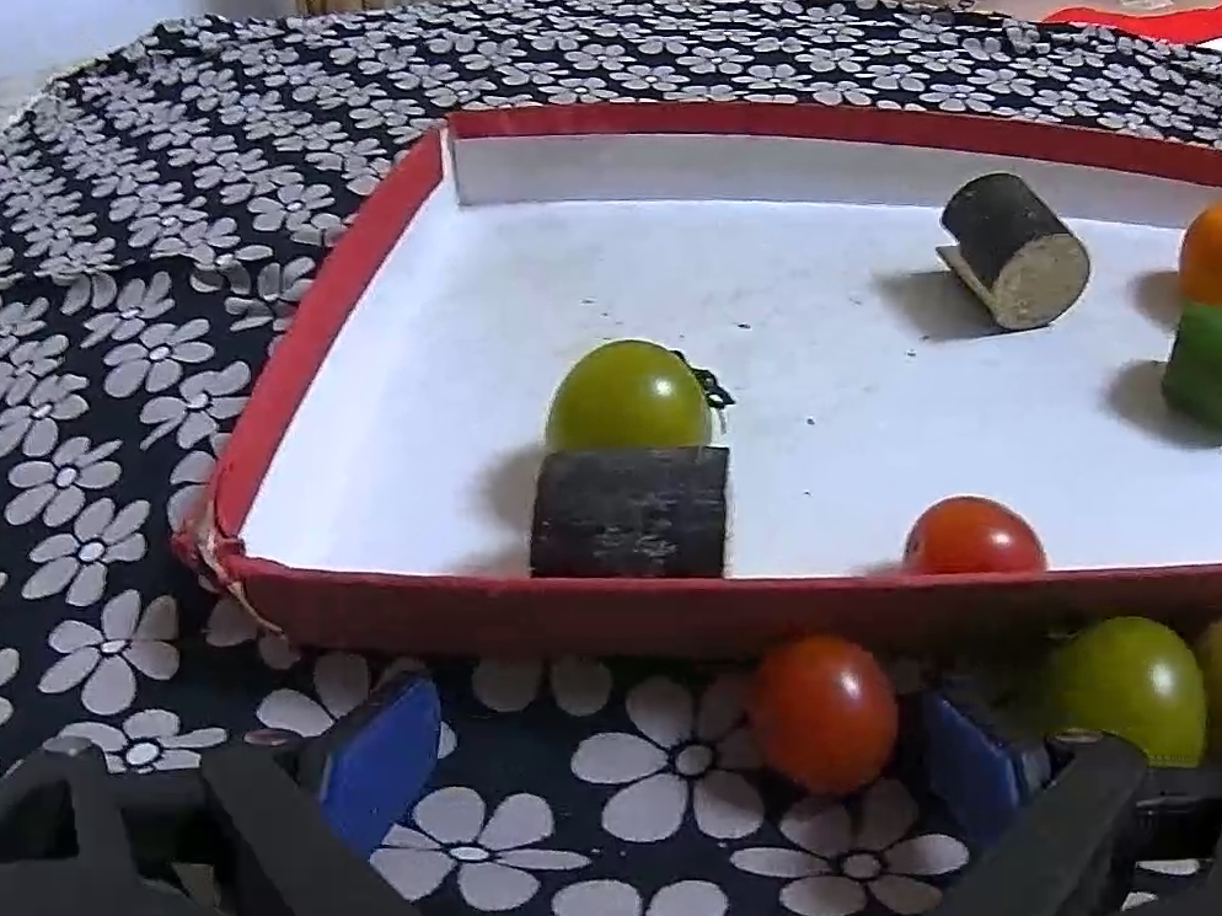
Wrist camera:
**If this photo were mirrored top-to-bottom, would the red tomato @ (824, 703) appear on the left or right of the green tomato @ (633, 394)?**
Right

**To guide a person at the camera from the red tomato @ (824, 703) to the green tomato @ (633, 394), do I say go right or left?**
Left

